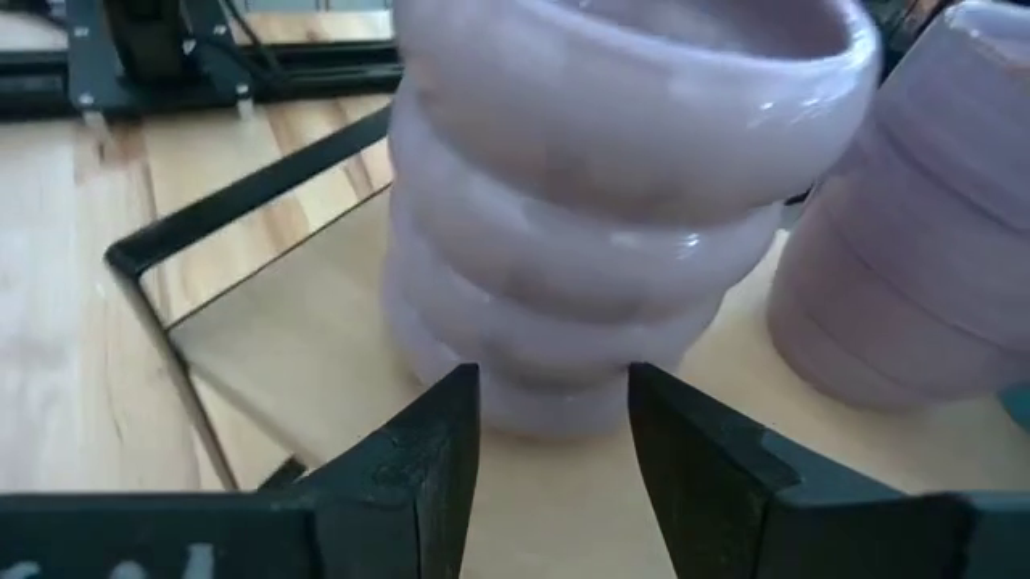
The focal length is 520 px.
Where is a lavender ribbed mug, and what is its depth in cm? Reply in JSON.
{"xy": [903, 282], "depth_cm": 13.7}
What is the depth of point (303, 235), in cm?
37.8
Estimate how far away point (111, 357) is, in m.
0.289
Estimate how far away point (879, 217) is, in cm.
13.7
